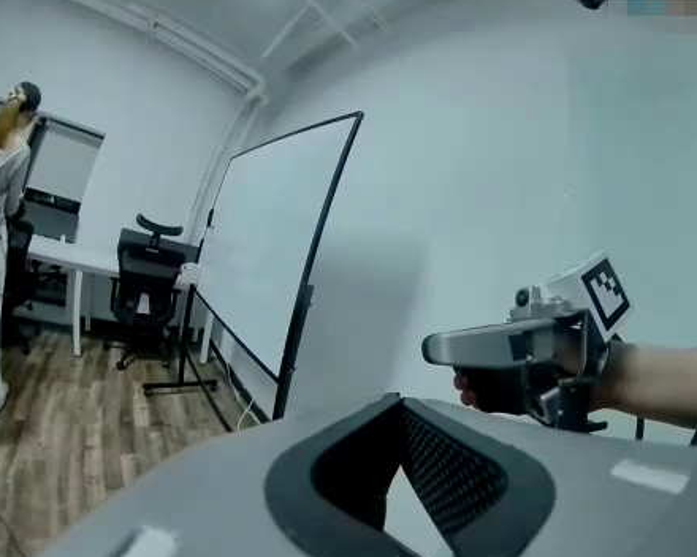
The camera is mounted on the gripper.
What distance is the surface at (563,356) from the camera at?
15.0cm.
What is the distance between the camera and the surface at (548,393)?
15.3cm.
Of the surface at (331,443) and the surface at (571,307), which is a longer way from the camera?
The surface at (571,307).
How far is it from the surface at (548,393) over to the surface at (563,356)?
3.6cm.
